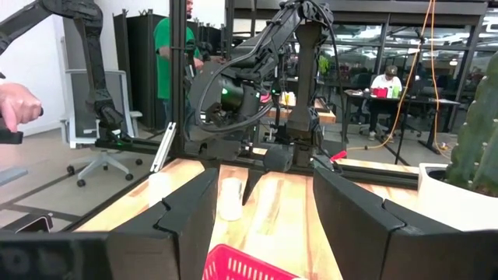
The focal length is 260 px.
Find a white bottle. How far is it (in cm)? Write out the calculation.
Pixel: (230, 194)
Edges: (230, 177), (230, 220)
Size in the image = 220 - 177 = 43 px
Physical size ≈ 7.9 cm
Distance = focal length * physical size / size in the image = 260 * 7.9 / 43 = 47.8 cm
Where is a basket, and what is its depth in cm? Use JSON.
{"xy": [230, 264], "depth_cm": 27.1}
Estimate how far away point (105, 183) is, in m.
2.469
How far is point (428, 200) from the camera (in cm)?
35.7
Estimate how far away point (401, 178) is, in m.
0.660
